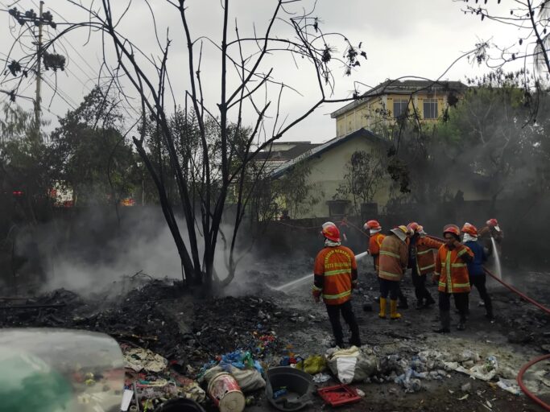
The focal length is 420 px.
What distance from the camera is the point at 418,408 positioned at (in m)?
4.51

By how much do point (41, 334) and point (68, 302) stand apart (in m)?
6.01

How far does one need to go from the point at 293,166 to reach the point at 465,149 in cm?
873

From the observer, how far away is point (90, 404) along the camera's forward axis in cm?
219

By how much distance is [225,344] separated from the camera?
6031 millimetres

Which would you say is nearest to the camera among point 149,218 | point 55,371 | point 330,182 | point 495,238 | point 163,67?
point 55,371

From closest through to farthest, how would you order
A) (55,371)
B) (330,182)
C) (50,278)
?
(55,371) → (50,278) → (330,182)

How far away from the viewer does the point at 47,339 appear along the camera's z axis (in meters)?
2.55

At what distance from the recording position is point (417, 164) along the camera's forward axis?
60.7 feet

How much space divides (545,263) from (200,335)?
41.9 feet

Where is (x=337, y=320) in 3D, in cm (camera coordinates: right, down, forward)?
(89, 164, 600)

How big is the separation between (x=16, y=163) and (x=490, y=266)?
14.2m

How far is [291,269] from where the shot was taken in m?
13.4

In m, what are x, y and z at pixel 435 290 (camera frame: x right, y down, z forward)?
(4.02, 2.13, 10.52)

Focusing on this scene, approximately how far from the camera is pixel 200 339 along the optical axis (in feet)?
20.2

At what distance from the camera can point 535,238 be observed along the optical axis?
53.3 feet

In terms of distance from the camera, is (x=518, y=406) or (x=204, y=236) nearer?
(x=518, y=406)

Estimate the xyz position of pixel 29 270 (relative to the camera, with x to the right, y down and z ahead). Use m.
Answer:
(-6.87, 1.81, 11.73)

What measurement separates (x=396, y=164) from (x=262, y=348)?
319 centimetres

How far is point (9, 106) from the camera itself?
11.4 metres

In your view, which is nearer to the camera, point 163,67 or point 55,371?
point 55,371

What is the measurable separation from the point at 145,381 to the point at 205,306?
2.85m

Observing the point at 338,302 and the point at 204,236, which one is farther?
the point at 204,236
